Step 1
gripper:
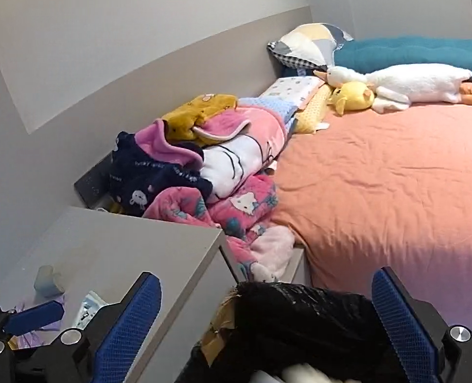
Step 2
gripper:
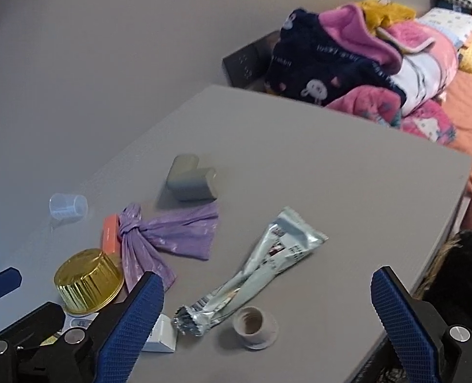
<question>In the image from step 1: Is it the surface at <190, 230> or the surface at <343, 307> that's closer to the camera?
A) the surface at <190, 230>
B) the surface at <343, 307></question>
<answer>B)</answer>
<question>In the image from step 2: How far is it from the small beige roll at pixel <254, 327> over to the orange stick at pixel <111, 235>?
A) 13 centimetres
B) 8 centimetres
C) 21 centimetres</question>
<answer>C)</answer>
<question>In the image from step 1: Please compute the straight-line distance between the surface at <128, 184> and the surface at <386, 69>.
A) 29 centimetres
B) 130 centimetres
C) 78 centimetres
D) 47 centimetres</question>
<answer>B)</answer>
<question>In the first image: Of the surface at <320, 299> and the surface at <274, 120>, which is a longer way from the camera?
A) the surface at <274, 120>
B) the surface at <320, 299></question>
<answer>A)</answer>
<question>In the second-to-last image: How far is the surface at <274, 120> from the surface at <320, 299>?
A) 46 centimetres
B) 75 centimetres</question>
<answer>B)</answer>
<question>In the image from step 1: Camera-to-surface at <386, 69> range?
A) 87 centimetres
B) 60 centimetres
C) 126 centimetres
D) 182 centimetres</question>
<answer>C)</answer>
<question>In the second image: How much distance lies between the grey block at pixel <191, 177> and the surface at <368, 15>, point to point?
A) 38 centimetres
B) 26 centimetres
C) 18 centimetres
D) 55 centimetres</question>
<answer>D)</answer>
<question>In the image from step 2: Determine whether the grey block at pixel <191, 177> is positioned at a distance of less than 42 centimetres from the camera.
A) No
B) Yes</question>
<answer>B)</answer>
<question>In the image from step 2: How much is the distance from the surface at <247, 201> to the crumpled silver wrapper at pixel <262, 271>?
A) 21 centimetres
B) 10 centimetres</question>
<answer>B)</answer>
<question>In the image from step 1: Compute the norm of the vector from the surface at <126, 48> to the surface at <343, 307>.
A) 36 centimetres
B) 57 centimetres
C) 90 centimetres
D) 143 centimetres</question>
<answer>C)</answer>
